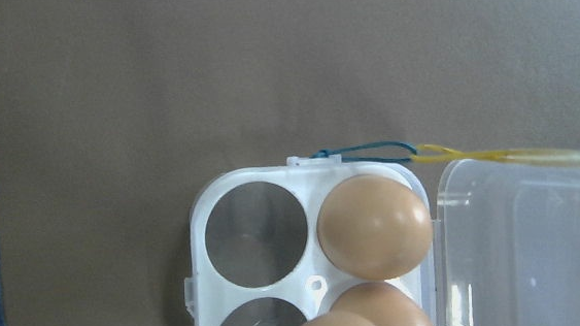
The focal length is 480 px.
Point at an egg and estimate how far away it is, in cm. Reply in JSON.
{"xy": [375, 232], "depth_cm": 18.5}
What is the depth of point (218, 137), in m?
0.221
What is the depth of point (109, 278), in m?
0.206
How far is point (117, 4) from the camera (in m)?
0.208
